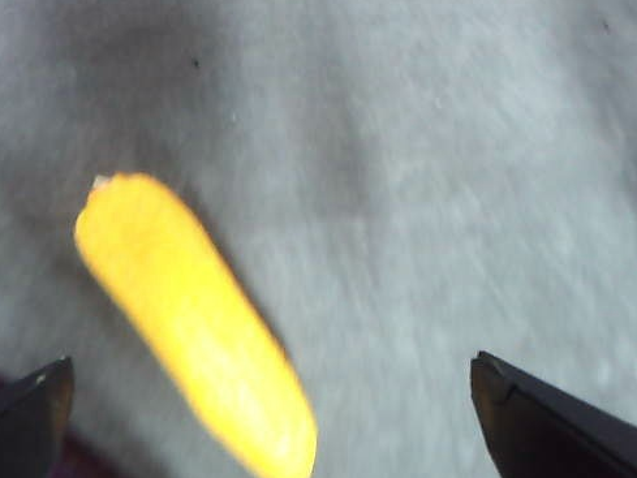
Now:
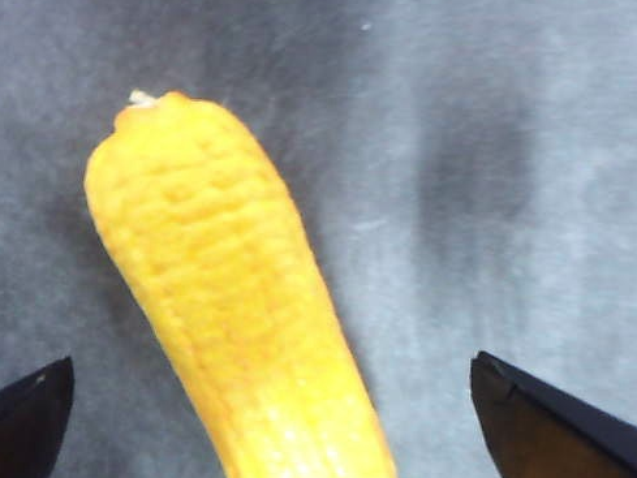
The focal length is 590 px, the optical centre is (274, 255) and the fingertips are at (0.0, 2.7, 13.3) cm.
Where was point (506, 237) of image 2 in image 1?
[352, 229]
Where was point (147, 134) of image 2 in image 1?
[111, 205]
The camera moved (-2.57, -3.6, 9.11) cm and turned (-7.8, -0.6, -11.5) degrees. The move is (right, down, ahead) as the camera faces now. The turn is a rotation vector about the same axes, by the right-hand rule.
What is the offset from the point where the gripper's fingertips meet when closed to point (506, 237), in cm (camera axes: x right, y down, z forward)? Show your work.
Match in image 1: (352, 229)
Lens distortion: small
Corrected for the turn = (352, 229) rotated by (7.8, 0.6, 11.5) degrees = (371, 165)
Disparity in x = 371 − 506 = -135 px
Pixels from centre = 371 − 274 = 97 px
Depth = (focal length × move right − pixels from centre × move ahead) ÷ disparity = (590 × (-2.57) − 97 × 9.11) ÷ (-135) = (-1516.3 − 883.67) ÷ (-135) = -2399.97 ÷ (-135) = 17.8 cm
Right of the camera = (x − centre x) × depth ÷ focal length = (506 − 274) × 17.8 ÷ 590 = 7.0 cm
Down from the camera = (y − centre y) × depth ÷ focal length = (237 − 255) × 17.8 ÷ 590 = -0.5 cm
From the fingertips = (right, down, depth) − fingertips = (7.0, -0.5, 17.8) − (0.0, 2.7, 13.3) = (7.0, -3.2, 4.5) cm
Would the fingertips close on that exact spot? no
